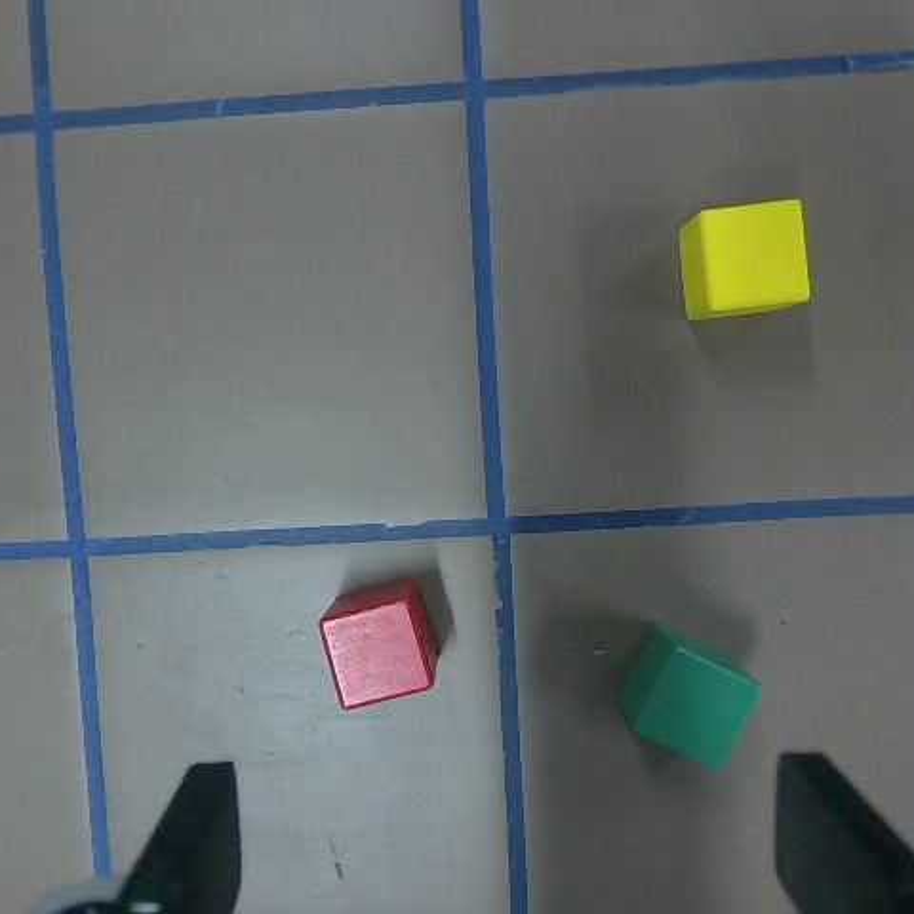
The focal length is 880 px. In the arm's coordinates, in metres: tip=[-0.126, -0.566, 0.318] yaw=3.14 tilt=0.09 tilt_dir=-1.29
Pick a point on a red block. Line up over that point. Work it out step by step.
Red block: pixel (377, 636)
Where the gripper would land: (475, 550)
Error right in the image: about -0.050 m
Error up in the image: about -0.036 m
Image right, in the arm's axes = (cos(yaw), sin(yaw)) = (cos(3.14), sin(3.14)) = (-1.000, 0.002)
Image up, in the arm's axes = (-sin(yaw), cos(yaw)) = (-0.002, -1.000)
Move = error right * image right + error up * image up = -0.050 * (-1.000, 0.002) + (-0.036) * (-0.002, -1.000) = (0.050, 0.036) m
Target = tip + move = (-0.126, -0.566) + (0.050, 0.036) = (-0.076, -0.530) m
Length of the move = sqrt(0.050^2 + 0.036^2) = 0.062 m
Lined up before the move (within 0.02 m)? 0.062 >= 0.02, so no
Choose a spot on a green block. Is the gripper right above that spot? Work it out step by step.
Green block: pixel (686, 699)
Where the gripper would land: (475, 550)
Error right in the image: about 0.103 m
Error up in the image: about -0.070 m
Image right, in the arm's axes = (cos(yaw), sin(yaw)) = (cos(3.14), sin(3.14)) = (-1.000, 0.002)
Image up, in the arm's axes = (-sin(yaw), cos(yaw)) = (-0.002, -1.000)
Move = error right * image right + error up * image up = 0.103 * (-1.000, 0.002) + (-0.070) * (-0.002, -1.000) = (-0.103, 0.070) m
Target = tip + move = (-0.126, -0.566) + (-0.103, 0.070) = (-0.229, -0.496) m
Length of the move = sqrt((-0.103)^2 + 0.070^2) = 0.125 m
Lined up (within 0.02 m)? 0.125 >= 0.02, so no
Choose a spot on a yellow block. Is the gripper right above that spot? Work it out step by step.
Yellow block: pixel (741, 252)
Where the gripper would land: (475, 550)
Error right in the image: about 0.131 m
Error up in the image: about 0.149 m
Image right, in the arm's axes = (cos(yaw), sin(yaw)) = (cos(3.14), sin(3.14)) = (-1.000, 0.002)
Image up, in the arm's axes = (-sin(yaw), cos(yaw)) = (-0.002, -1.000)
Move = error right * image right + error up * image up = 0.131 * (-1.000, 0.002) + 0.149 * (-0.002, -1.000) = (-0.131, -0.149) m
Target = tip + move = (-0.126, -0.566) + (-0.131, -0.149) = (-0.257, -0.715) m
Length of the move = sqrt((-0.131)^2 + (-0.149)^2) = 0.198 m
Lined up (within 0.02 m)? 0.198 >= 0.02, so no
